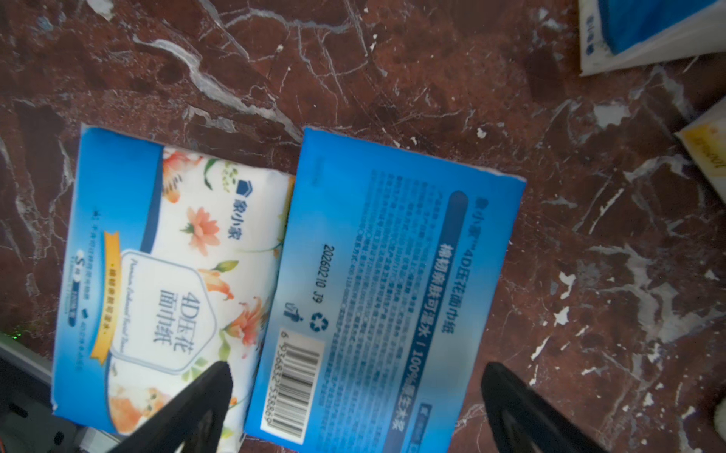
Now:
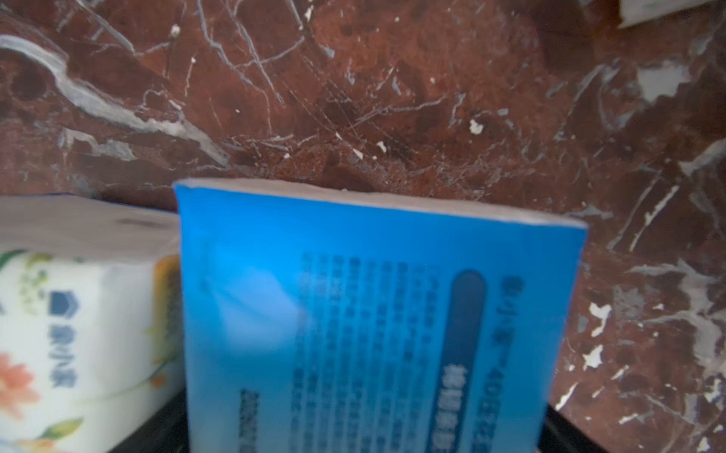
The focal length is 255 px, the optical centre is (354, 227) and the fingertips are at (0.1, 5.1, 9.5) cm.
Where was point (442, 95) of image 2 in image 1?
[459, 109]
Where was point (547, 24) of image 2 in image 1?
[533, 69]
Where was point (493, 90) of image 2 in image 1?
[494, 109]
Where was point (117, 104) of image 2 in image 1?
[230, 93]
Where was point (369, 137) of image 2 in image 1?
[405, 133]
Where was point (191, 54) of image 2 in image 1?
[288, 65]
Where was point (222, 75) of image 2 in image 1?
[307, 81]
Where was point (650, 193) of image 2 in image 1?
[603, 192]
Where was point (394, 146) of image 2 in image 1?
[422, 141]
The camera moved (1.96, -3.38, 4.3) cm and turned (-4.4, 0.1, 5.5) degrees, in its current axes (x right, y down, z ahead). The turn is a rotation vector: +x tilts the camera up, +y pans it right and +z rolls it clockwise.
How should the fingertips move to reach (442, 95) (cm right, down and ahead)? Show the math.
Match in image 1: (459, 109)
Lens distortion: small, but non-square pixels can throw off triangulation
Estimated depth ≈ 11.2 cm
Right of the camera ≈ 3.9 cm
Down from the camera ≈ -5.4 cm
From the fingertips = (right, down, depth) − fingertips = (3.9, -5.4, 11.2) − (0.1, 5.1, 9.5) = (3.8, -10.5, 1.7) cm
If I closed now, would that point be between the fingertips? no
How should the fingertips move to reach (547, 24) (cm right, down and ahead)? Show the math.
Match in image 1: (533, 69)
Lens distortion: small
Without the rotation = (533, 69) rotated by (4.4, -0.1, -5.5) degrees = (525, 23)
Disparity in x = 525 − 547 = -22 px
Pixels from centre = 525 − 354 = 171 px
Depth = (focal length × move right − pixels from centre × move ahead) ÷ disparity = (255 × 1.96 − 171 × 4.3) ÷ (-22) = (499.8 − 735.3) ÷ (-22) = -235.5 ÷ (-22) = 10.7 cm
Right of the camera ≈ 8.1 cm
Down from the camera ≈ -8.0 cm
From the fingertips = (right, down, depth) − fingertips = (8.1, -8.0, 10.7) − (0.1, 5.1, 9.5) = (8.0, -13.1, 1.2) cm
If I closed now, would that point be between the fingertips? no
